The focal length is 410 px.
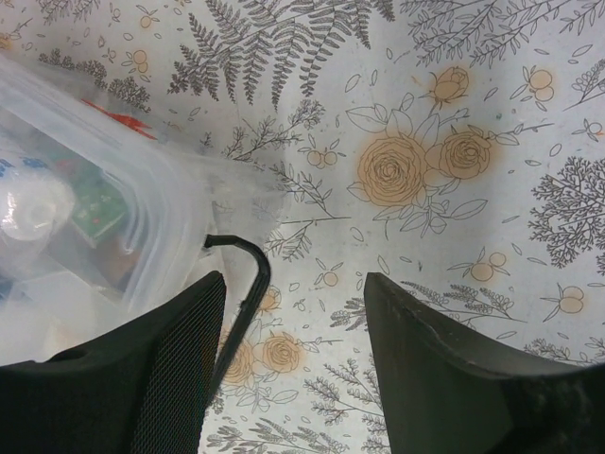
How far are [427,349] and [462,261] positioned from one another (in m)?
0.17

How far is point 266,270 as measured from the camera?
27.4 centimetres

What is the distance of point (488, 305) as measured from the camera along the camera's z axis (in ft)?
0.77

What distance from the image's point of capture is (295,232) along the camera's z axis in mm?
267

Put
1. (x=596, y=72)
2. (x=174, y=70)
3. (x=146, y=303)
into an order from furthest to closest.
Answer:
1. (x=174, y=70)
2. (x=596, y=72)
3. (x=146, y=303)

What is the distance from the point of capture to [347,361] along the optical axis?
0.867 ft

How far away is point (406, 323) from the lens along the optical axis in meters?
0.10

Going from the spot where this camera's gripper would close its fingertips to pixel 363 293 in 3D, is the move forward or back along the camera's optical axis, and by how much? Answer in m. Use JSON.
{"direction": "forward", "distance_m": 0.108}

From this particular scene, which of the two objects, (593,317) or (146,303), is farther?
(593,317)

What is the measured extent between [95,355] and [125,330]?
17 millimetres

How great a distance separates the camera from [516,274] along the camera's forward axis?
228 mm

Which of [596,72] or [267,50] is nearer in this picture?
[596,72]

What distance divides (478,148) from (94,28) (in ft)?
0.93

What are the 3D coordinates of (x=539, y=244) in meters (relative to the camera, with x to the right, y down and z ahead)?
(0.129, 0.010, 0.223)

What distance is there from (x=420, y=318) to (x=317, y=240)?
0.17 meters

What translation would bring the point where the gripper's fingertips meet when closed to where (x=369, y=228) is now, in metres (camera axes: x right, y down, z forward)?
(0.044, -0.019, 0.102)

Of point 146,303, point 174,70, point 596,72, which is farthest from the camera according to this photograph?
point 174,70

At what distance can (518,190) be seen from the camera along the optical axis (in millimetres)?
224

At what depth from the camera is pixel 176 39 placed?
28.0 cm

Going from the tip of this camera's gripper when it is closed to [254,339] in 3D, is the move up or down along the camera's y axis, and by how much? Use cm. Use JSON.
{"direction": "down", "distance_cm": 5.8}

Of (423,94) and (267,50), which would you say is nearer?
(423,94)

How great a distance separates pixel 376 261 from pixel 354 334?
5.0 cm

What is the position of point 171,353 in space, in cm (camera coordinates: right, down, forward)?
(-2.9, 2.8, 8.8)

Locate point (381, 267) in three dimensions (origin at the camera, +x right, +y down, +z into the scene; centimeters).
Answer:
(4.8, 2.5, 25.2)

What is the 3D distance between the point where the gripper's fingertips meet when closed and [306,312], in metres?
0.13

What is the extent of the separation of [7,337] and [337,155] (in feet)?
0.64

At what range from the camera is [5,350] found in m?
0.18
